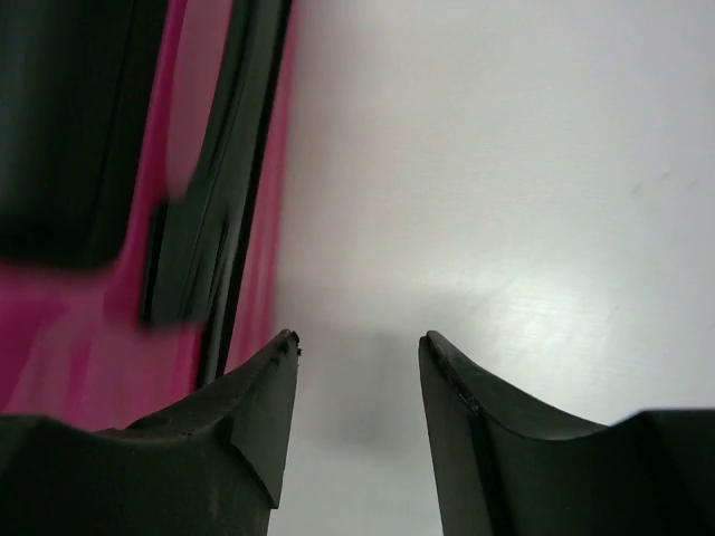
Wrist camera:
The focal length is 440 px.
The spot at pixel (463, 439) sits 0.085 m from the camera.
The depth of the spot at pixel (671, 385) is 0.254 m.
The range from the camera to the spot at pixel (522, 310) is 0.277 m.
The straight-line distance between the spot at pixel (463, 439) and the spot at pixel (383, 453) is 0.215 m.
